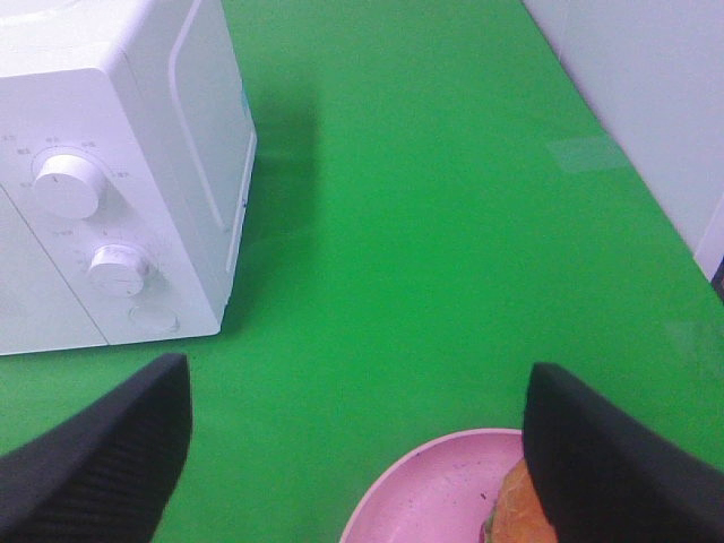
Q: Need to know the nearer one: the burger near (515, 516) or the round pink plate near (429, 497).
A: That would be the burger.
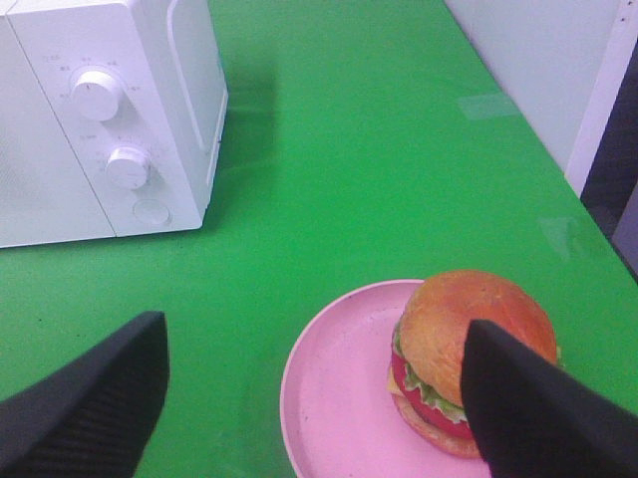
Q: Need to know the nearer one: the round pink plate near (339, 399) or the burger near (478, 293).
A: That would be the burger.
